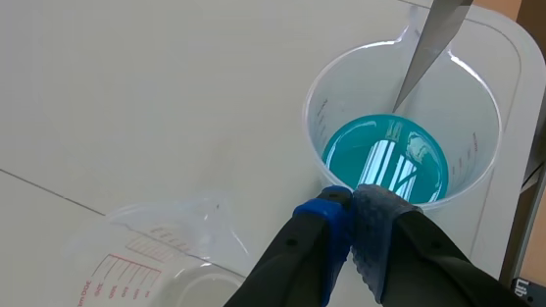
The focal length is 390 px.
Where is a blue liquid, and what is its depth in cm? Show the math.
Position in the image: (384, 150)
Opposite edges: (330, 141), (447, 169)
Size in pixels = √((447 − 330)² + (169 − 141)²) = 120 px
Real size ≈ 7.3 cm
Depth = focal length × real size ÷ size in pixels = 390 × 7.3 ÷ 120 = 23.7 cm
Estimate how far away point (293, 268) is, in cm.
8.3
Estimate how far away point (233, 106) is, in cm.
28.5
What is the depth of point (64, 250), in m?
0.25
